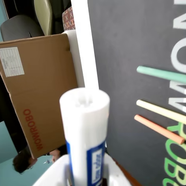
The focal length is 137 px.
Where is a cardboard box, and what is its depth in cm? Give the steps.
Location: (32, 91)
Edge pixels: (27, 38), (63, 130)
Span in the image = sqrt((63 - 27)^2 + (130 - 38)^2) = 99 px
True span ≈ 32.8 cm
Distance = focal length * true span / span in the image = 137 * 32.8 / 99 = 45.4 cm
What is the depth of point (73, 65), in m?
0.479
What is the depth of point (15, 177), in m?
2.186
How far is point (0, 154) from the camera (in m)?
2.371
